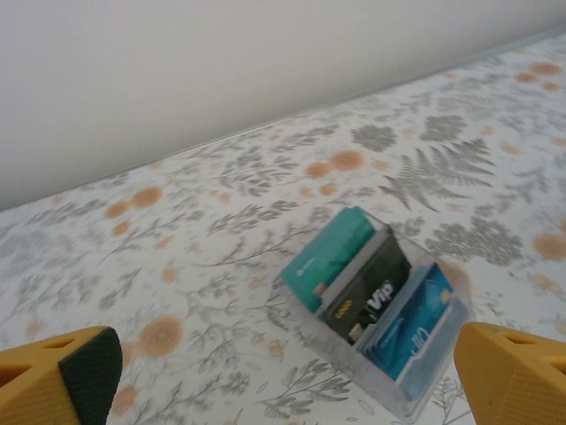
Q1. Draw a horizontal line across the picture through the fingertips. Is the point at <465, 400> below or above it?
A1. In the picture, the point at <465, 400> is below the fingertips.

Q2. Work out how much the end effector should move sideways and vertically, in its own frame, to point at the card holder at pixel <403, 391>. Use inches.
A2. Go 3.1 in right and 5.3 in down.

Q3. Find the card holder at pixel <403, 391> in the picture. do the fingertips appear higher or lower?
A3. The fingertips are higher in the picture.

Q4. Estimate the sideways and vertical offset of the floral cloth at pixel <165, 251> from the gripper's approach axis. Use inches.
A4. Move 5.1 in left and 5.2 in down.

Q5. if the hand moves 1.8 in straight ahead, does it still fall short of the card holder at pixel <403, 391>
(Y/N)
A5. Y.

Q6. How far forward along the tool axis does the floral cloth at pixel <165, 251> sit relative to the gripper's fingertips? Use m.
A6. Looks like 0.259 m.

